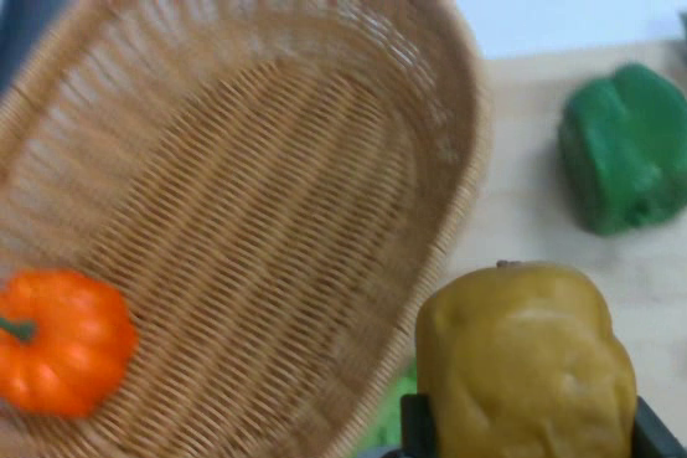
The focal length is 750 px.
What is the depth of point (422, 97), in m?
0.458
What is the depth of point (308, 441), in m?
0.413
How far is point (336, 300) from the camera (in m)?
0.442
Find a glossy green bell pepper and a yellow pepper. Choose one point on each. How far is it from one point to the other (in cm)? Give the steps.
Glossy green bell pepper: at (638, 160), depth ~ 38.5 cm
Yellow pepper: at (527, 379), depth ~ 15.4 cm
Offset in the image plane ~ 12.9 cm
Depth offset = 38.5 - 15.4 = 23.1 cm
Total distance = sqrt(offset in the image plane**2 + depth offset**2) = sqrt(12.9**2 + 23.1**2) = 26.5 cm
